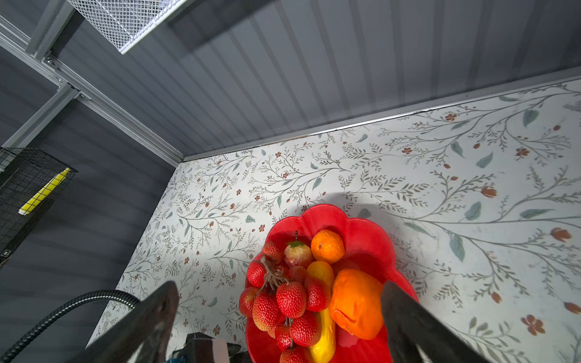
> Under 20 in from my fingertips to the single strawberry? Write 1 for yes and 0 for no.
1
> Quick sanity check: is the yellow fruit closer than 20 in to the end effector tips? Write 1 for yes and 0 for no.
1
